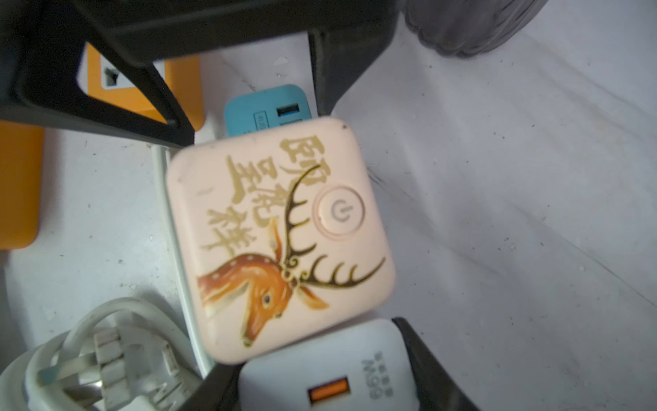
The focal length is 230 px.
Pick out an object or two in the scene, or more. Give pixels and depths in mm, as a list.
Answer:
- orange port (329, 391): 62 mm

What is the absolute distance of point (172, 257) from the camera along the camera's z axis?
5.58 inches

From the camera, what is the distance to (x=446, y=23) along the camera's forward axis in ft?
0.535

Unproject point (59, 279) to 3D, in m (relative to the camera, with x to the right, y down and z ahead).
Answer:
(-0.161, 0.044, 0.139)

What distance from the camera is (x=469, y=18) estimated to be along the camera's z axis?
156 mm

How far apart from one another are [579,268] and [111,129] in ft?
0.947

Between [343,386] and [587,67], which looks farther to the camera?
[587,67]

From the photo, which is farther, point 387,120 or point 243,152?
point 387,120

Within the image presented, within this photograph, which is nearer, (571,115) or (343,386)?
(343,386)

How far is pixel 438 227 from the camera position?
163mm

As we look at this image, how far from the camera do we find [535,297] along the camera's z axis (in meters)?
0.161

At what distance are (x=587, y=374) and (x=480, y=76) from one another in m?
0.212

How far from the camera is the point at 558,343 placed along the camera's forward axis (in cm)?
15.8

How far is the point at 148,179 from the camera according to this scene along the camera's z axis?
0.152m

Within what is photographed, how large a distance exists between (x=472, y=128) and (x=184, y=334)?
23.7 cm

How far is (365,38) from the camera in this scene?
6.8cm

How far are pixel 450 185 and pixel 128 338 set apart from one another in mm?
210

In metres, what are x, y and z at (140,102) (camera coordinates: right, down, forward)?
(-0.101, -0.051, 0.126)
